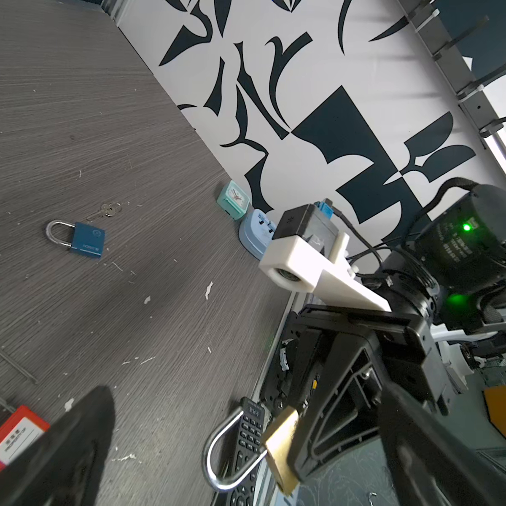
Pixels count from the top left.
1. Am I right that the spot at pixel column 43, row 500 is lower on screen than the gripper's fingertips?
yes
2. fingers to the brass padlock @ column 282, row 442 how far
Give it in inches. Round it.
4
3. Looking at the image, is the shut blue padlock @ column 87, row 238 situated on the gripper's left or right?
left
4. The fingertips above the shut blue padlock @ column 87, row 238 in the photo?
no
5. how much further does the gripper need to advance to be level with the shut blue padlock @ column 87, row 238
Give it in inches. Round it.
10
